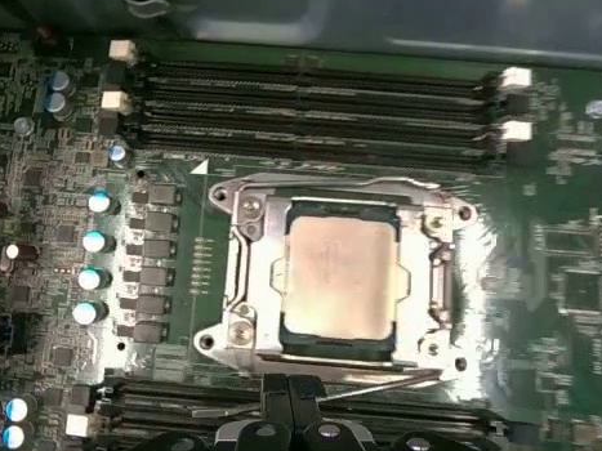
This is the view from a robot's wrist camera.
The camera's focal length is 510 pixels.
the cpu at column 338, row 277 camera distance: 0.192 m
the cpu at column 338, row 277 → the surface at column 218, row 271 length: 0.046 m
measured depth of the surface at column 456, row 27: 0.193 m
